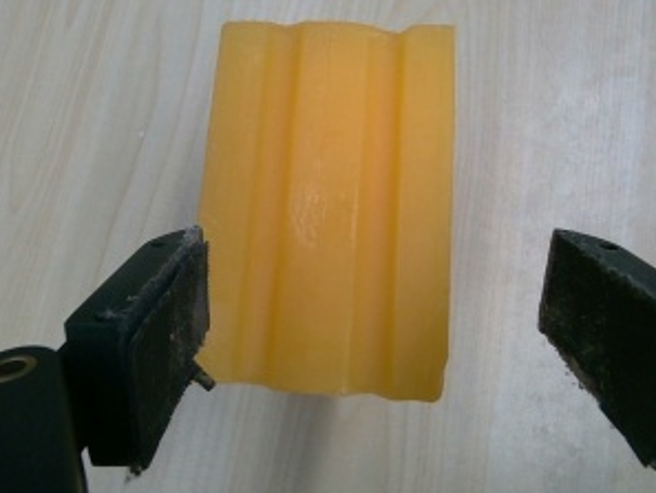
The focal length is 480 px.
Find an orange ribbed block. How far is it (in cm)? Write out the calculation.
Position in the image: (325, 200)
Edge pixels: (320, 392), (330, 23)
Span in pixels = √((330 − 320)² + (392 − 23)²) = 369 px
True span ≈ 10.4 cm
Depth = focal length × true span ÷ span in pixels = 480 × 10.4 ÷ 369 = 13.5 cm
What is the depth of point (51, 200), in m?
0.228
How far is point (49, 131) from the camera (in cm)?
23.5
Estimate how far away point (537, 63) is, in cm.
22.8
